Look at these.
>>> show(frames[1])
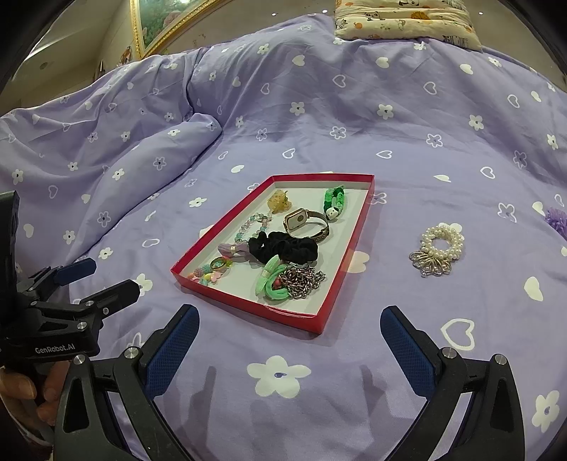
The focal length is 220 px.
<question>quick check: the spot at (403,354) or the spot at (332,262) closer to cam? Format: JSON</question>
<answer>{"answer": "spot at (403,354)"}</answer>
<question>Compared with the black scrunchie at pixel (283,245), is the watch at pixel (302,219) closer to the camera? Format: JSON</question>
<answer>{"answer": false}</answer>
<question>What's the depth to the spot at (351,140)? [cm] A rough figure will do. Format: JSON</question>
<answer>{"answer_cm": 48}</answer>
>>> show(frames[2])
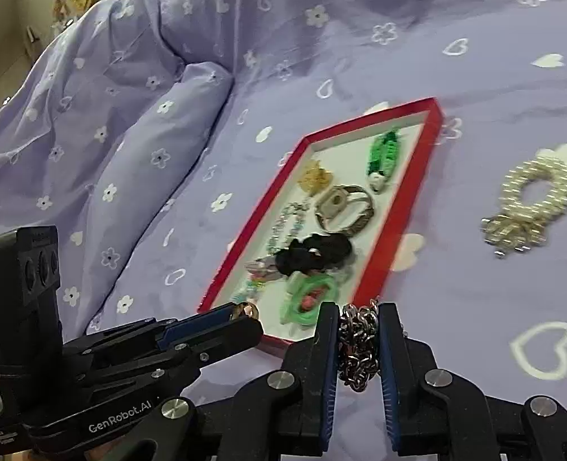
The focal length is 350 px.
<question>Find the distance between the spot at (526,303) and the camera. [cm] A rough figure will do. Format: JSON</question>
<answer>{"answer_cm": 16}</answer>
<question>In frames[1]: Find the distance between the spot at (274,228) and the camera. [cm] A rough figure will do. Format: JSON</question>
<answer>{"answer_cm": 33}</answer>
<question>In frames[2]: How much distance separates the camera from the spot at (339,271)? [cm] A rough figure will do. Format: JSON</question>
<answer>{"answer_cm": 29}</answer>
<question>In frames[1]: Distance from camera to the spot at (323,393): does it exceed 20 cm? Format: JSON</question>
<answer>{"answer": false}</answer>
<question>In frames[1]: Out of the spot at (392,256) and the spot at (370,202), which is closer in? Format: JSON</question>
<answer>{"answer": "spot at (392,256)"}</answer>
